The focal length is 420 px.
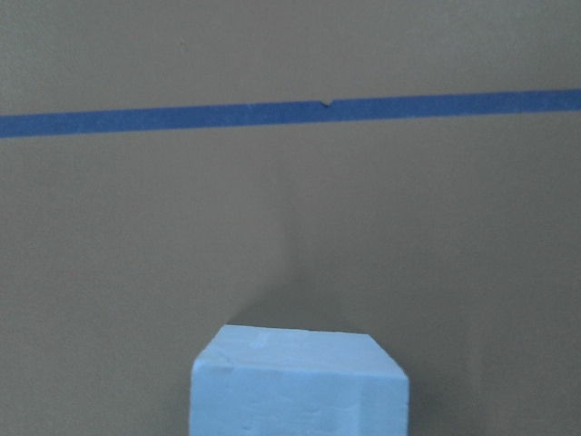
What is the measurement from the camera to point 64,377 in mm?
180

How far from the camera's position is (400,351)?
0.182 metres

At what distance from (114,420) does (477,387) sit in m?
0.156

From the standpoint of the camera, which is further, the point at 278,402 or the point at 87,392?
the point at 87,392

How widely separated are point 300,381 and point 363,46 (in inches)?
5.73

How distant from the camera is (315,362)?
0.427ft

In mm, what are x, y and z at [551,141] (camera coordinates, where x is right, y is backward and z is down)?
(117, -188, -35)

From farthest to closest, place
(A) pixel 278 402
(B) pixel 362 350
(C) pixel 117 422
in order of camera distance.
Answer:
1. (C) pixel 117 422
2. (B) pixel 362 350
3. (A) pixel 278 402

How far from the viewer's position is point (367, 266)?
0.604 feet

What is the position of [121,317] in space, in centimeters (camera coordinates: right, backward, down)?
(-7.3, -18.2, 4.2)

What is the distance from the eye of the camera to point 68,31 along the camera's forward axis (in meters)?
0.189

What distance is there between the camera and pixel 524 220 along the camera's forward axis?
0.186 m

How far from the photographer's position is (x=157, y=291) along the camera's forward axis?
183 mm

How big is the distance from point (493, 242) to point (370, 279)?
0.056 m

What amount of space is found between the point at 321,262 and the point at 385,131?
0.065 m

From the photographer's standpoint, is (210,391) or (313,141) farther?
(313,141)

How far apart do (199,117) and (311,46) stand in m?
0.060

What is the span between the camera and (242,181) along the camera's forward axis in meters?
0.186

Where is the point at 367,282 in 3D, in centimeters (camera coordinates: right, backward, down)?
(3.3, -18.4, 2.8)

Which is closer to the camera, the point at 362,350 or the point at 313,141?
the point at 362,350

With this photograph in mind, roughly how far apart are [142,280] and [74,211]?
0.139ft

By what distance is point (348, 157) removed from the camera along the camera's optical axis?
0.613 ft

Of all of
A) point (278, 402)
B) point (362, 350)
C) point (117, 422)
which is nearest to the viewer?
point (278, 402)
